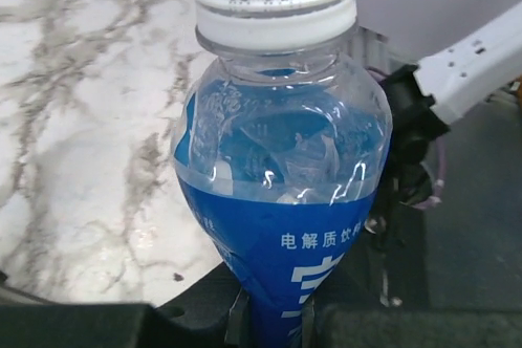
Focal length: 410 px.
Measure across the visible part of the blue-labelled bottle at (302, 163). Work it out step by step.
True size ≈ 4.5 cm
Opposite edges: (172, 156), (382, 168)
Size in pixels = √((382 - 172)² + (168 - 156)²) = 210 px
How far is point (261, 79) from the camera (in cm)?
8.0
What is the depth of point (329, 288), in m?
0.088
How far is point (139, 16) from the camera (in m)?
0.550
